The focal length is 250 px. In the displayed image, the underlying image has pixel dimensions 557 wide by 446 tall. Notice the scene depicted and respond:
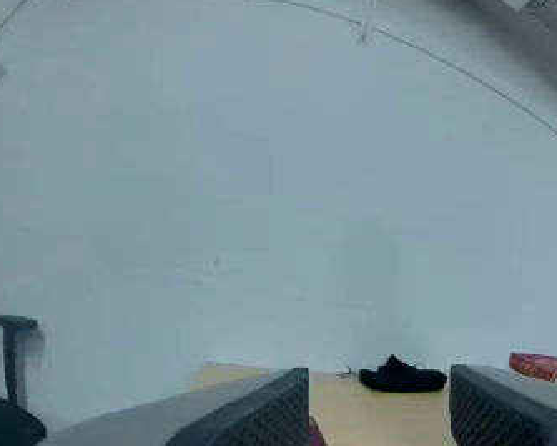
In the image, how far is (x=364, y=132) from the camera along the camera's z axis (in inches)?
31.92

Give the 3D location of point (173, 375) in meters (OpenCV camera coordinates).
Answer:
(-0.325, 0.412, 0.677)

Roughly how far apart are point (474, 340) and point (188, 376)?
959 mm

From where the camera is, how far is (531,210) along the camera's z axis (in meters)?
0.749

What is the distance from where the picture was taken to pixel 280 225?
0.752 m

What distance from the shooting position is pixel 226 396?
70 millimetres

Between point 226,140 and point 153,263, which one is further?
point 226,140

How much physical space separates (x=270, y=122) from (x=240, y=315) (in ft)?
1.925

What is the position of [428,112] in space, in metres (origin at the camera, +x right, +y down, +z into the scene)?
(0.549, -0.460, 0.833)

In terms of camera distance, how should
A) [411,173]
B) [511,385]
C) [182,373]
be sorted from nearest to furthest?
[511,385], [182,373], [411,173]

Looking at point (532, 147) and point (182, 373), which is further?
point (532, 147)

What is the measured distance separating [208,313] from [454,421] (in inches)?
28.32

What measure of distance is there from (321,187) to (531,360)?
0.831 m

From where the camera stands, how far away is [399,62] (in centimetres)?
88.1

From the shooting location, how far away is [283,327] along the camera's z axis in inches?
27.45

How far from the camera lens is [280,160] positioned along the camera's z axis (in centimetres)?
79.1

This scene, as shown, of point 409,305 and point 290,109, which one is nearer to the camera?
point 409,305

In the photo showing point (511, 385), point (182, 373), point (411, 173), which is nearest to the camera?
point (511, 385)

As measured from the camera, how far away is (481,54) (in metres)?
0.929

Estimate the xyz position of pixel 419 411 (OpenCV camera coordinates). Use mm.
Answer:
(274, 421, 400)

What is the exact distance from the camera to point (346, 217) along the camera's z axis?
2.471 ft

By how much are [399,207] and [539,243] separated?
0.766 m

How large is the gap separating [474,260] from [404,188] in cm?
38.7
